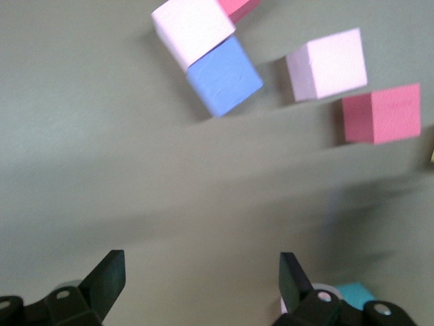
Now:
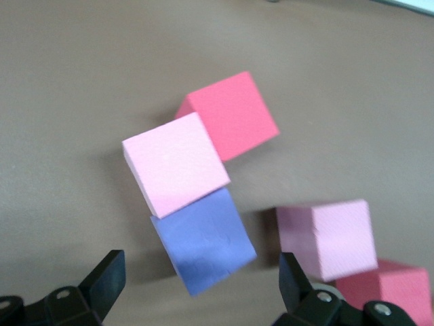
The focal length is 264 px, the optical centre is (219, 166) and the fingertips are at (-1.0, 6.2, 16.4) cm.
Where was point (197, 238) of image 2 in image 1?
[218, 77]
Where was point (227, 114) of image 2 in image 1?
out of view
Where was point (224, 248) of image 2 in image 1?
[238, 82]
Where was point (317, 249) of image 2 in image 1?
[313, 75]
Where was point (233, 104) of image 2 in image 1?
out of view
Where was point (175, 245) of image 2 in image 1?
[203, 84]
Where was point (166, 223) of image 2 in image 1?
[194, 69]
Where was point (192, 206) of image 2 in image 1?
[210, 53]
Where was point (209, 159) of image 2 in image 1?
[218, 14]
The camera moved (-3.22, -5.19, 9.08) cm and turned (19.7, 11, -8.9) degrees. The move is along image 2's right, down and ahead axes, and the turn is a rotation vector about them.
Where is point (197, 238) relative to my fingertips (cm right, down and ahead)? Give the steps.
Same point in image 1: (218, 77)
Lens distortion: small
With the camera's turn undone = (218, 77) rotated by (-19.7, -11, 8.9) degrees = (174, 167)
Disparity in y = 167 - 238 = -71 px
Pixels from centre = 167 - 166 = 1 px
Depth = (focal length × move down - pixels from centre × move ahead) / disparity = (264 × (-5.19) - 1 × 9.08) / (-71) = (-1370.16 - 9.08) / (-71) = -1379.24 / (-71) = 19.4 cm
Right of the camera = (x - centre x) × depth / focal length = (197 - 219) × 19.4 / 264 = -1.6 cm
Down from the camera = (y - centre y) × depth / focal length = (238 - 166) × 19.4 / 264 = 5.3 cm
From the fingertips = (right, down, depth) - fingertips = (-1.6, 5.3, 19.4) - (-1.0, 6.2, 16.4) = (-0.6, -0.9, 3.0) cm
Would closing now pinch that exact spot? no
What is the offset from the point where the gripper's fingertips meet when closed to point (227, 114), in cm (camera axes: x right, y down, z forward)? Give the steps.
Same point in image 1: out of view, so can't triangulate
Depth ≈ 21.4 cm
Right of the camera = (x - centre x) × depth / focal length = (227 - 219) × 21.4 / 264 = 0.6 cm
Down from the camera = (y - centre y) × depth / focal length = (114 - 166) × 21.4 / 264 = -4.2 cm
From the fingertips = (right, down, depth) - fingertips = (0.6, -4.2, 21.4) - (-1.0, 6.2, 16.4) = (1.6, -10.4, 5.0) cm
Would closing now pinch that exact spot? no
